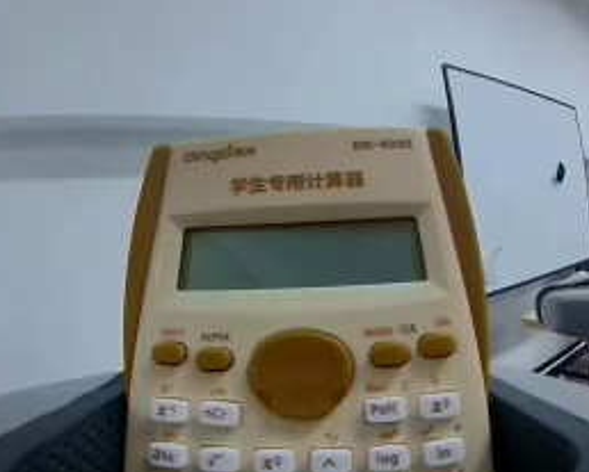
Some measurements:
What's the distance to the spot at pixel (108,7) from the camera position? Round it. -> It's roughly 0.85 meters from the lens.
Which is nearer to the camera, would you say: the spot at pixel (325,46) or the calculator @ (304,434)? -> That's the calculator @ (304,434).
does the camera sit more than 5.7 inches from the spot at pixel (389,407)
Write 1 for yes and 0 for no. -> 0
